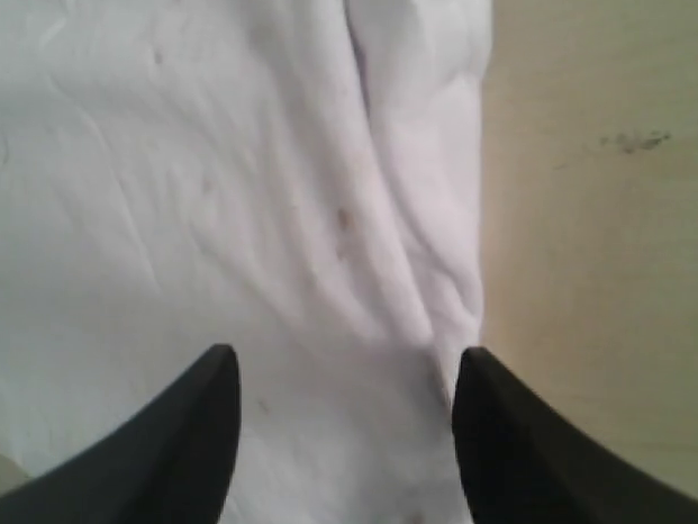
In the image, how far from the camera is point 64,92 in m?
0.179

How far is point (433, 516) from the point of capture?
158mm

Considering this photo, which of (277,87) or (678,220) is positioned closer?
(678,220)

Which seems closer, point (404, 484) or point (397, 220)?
point (397, 220)

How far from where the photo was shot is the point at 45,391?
0.294 m

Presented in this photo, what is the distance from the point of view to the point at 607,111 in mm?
106

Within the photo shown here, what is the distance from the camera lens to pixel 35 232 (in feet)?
0.774

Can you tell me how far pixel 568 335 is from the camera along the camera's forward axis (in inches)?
5.04

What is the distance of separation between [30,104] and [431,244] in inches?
6.22

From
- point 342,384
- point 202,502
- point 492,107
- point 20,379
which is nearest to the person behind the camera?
point 202,502

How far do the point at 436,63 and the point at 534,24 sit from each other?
2.0cm

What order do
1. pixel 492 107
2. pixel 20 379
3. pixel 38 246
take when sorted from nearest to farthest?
pixel 492 107
pixel 38 246
pixel 20 379

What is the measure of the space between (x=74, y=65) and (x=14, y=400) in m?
0.237

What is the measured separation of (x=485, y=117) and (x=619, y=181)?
0.030 metres

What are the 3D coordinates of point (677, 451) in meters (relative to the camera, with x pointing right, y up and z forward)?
(0.072, -0.041, 0.124)

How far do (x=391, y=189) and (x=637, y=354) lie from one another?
0.064 m

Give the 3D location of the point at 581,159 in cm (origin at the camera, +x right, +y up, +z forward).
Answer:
(4.7, 2.1, 11.2)

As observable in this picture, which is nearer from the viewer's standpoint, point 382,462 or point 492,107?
point 492,107

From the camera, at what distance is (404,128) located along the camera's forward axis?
0.116 metres

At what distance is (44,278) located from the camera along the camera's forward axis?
0.813 ft

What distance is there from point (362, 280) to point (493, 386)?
0.047 metres

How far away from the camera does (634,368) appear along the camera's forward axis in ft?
0.400

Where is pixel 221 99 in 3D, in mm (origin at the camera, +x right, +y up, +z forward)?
(-34, 43, 145)
